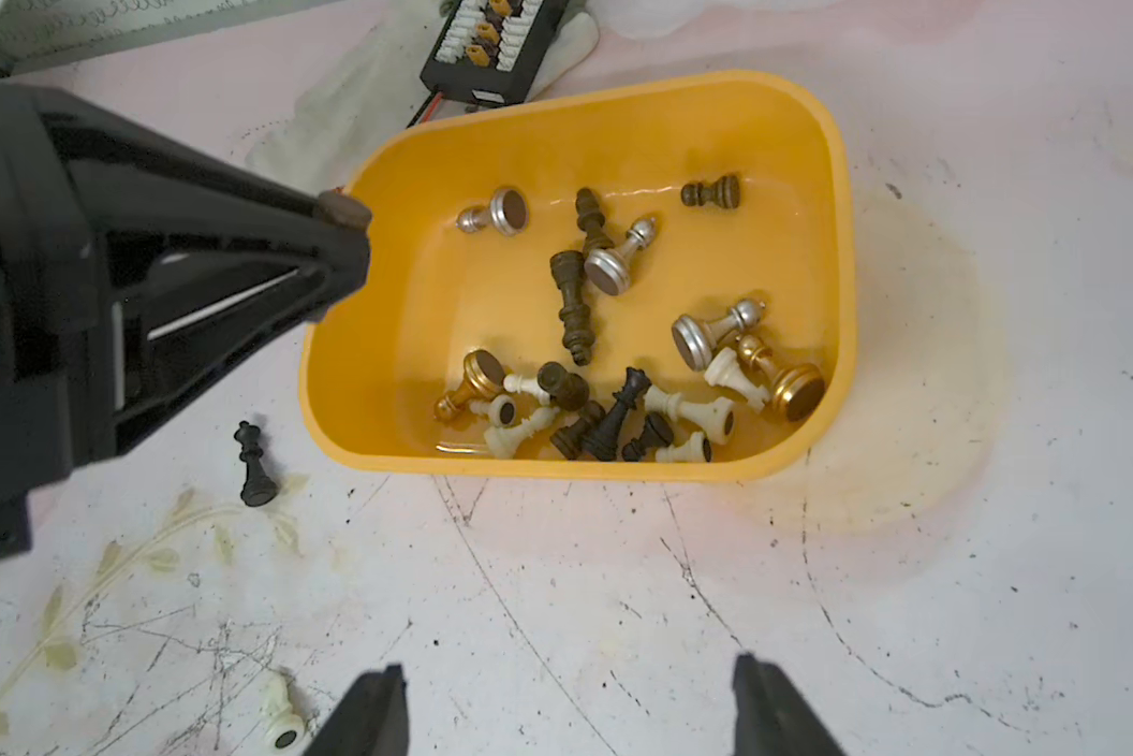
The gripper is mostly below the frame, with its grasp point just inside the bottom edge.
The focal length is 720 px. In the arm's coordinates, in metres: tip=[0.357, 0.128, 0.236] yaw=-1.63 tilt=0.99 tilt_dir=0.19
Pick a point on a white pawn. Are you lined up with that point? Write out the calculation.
White pawn: at (707, 413)
Where the gripper would land if lowered vertically: (759, 706)
Error right in the image ≈ -0.007 m
Error up in the image ≈ 0.103 m
Image right, in the arm's axes = (cos(yaw), sin(yaw)) = (cos(-1.63), sin(-1.63)) = (-0.059, -0.998)
Image up, in the arm's axes = (-sin(yaw), cos(yaw)) = (0.998, -0.059)
Move = error right × image right + error up × image up = -0.007 × (-0.059, -0.998) + 0.103 × (0.998, -0.059) = (0.103, 0.001) m
Goal = tip + move = (0.357, 0.128) + (0.103, 0.001) = (0.460, 0.129) m
Distance to move = √(0.103² + 0.001²) = 0.103 m
Lined up (within 0.02 m)? 0.103 ≥ 0.02, so no
